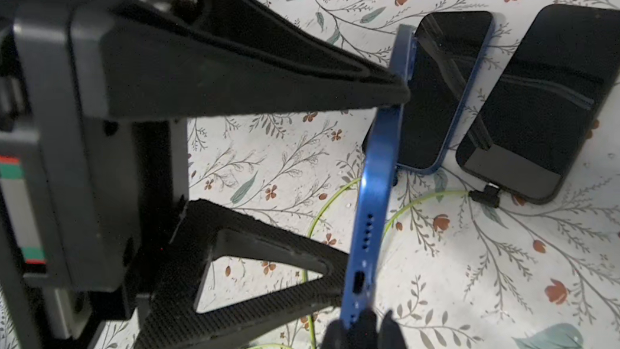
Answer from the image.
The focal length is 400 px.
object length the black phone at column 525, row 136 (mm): 148
